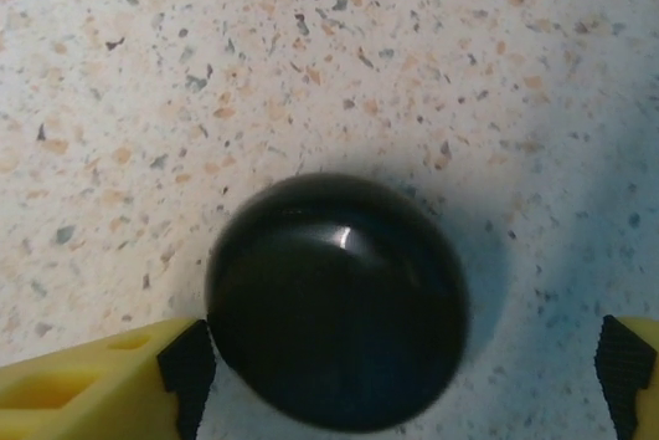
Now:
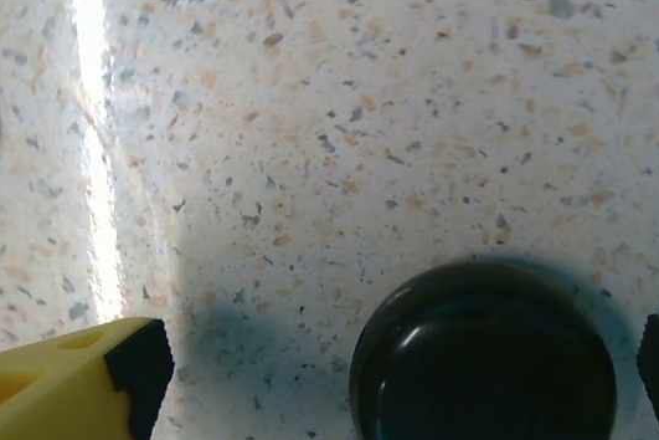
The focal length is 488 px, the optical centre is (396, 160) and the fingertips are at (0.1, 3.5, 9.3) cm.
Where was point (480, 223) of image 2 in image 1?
[426, 144]
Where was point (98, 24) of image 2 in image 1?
out of view
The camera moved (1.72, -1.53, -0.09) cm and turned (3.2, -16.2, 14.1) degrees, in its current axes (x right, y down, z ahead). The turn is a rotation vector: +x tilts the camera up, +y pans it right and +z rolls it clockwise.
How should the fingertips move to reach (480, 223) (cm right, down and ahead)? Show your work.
Match in image 1: (426, 144)
Lens distortion: small
With the camera's turn undone = (426, 144) rotated by (-3.2, 16.2, -14.1) degrees = (568, 146)
Shift in x = 568 − 480 = 88 px
Pixels from centre = 568 − 396 = 172 px
Depth = (focal length × move right − pixels from centre × move ahead) ÷ shift = (488 × 1.72 − 172 × (-0.09)) ÷ 88 = (839.36 − (-15.48)) ÷ 88 = 854.84 ÷ 88 = 9.7 cm
Right of the camera = (x − centre x) × depth ÷ focal length = (480 − 396) × 9.7 ÷ 488 = 1.7 cm
Down from the camera = (y − centre y) × depth ÷ focal length = (223 − 160) × 9.7 ÷ 488 = 1.3 cm
From the fingertips = (right, down, depth) − fingertips = (1.7, 1.3, 9.7) − (0.1, 3.5, 9.3) = (1.6, -2.2, 0.4) cm
Between the fingers? maybe
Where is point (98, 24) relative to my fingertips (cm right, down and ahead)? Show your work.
Match in image 1: out of view, so can't triangulate
Estimated depth ≈ 9.3 cm
Right of the camera = (x − centre x) × depth ÷ focal length = (98 − 396) × 9.3 ÷ 488 = -5.7 cm
Down from the camera = (y − centre y) × depth ÷ focal length = (24 − 160) × 9.3 ÷ 488 = -2.6 cm
From the fingertips = (right, down, depth) − fingertips = (-5.7, -2.6, 9.3) − (0.1, 3.5, 9.3) = (-5.8, -6.1, 0.0) cm
Between the fingers? no
